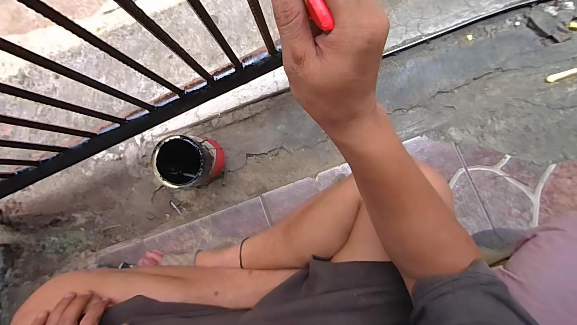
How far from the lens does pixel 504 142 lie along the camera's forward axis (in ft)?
1.741

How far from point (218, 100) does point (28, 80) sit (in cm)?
66.0

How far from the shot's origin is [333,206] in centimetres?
38.7

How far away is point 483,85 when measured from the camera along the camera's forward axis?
58.2cm

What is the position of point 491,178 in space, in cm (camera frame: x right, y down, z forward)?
(38.4, 3.1, 52.3)

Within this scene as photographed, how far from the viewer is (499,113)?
53.8 cm

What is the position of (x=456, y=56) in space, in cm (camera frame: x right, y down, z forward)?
(35.3, -22.3, 58.2)

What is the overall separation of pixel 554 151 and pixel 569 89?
0.131m

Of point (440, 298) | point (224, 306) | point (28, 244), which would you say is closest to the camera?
point (440, 298)

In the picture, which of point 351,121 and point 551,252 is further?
point 551,252

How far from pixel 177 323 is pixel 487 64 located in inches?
29.05

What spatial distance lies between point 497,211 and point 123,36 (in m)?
1.036

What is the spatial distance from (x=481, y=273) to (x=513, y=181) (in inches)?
14.30

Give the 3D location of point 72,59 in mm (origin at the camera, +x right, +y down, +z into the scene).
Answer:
(-650, -310, 833)

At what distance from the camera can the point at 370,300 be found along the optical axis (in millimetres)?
352

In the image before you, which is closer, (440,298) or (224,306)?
(440,298)

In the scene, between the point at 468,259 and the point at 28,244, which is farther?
the point at 28,244

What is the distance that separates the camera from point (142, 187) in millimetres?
664

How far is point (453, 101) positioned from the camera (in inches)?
22.98

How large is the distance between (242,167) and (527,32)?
2.167 ft

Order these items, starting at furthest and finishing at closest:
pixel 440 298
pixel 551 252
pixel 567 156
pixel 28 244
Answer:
pixel 28 244
pixel 567 156
pixel 551 252
pixel 440 298

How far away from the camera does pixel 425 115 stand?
1.924 ft

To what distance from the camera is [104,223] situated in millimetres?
705
